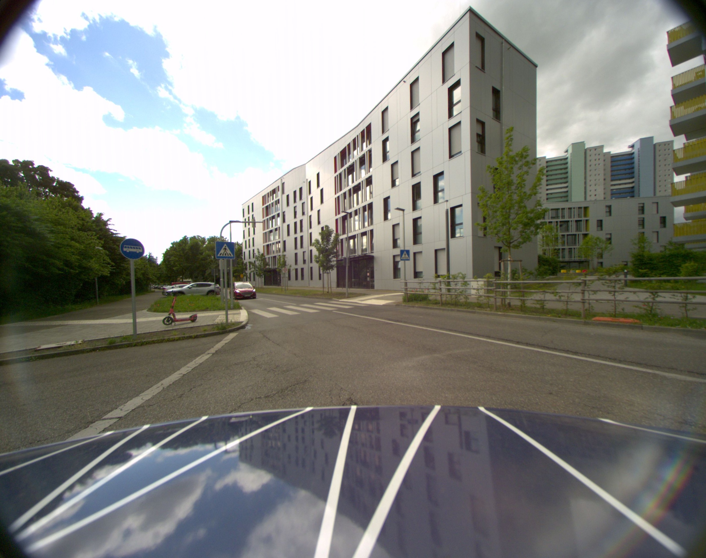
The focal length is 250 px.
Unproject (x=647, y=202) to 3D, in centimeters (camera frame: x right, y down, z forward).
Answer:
(5695, -1537, 4823)

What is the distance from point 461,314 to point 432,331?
292 cm

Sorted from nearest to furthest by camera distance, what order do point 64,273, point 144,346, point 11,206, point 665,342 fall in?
point 665,342 → point 144,346 → point 11,206 → point 64,273

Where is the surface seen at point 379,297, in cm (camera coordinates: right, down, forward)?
(178, 110, 1727)

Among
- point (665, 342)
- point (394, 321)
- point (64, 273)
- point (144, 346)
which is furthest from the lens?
point (64, 273)

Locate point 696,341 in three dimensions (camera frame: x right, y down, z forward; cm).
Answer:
(740, 130, 537)

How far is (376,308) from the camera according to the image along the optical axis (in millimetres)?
13212

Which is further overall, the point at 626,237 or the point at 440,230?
the point at 626,237

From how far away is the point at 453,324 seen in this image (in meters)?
8.27

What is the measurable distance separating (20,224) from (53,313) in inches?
200

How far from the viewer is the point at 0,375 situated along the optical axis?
17.0ft

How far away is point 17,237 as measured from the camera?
10.2 metres

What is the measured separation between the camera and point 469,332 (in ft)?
23.4

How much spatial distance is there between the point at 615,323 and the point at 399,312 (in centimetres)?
666

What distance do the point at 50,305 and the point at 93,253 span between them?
3728mm

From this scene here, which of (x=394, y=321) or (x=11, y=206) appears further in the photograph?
(x=11, y=206)

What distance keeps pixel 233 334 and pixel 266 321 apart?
2360 millimetres

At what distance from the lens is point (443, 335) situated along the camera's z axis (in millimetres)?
6782

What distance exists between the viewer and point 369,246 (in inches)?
1044

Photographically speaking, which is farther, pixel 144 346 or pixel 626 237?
pixel 626 237

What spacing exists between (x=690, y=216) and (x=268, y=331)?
125 feet

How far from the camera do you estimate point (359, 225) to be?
91.6 feet

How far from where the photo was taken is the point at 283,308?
48.1 ft
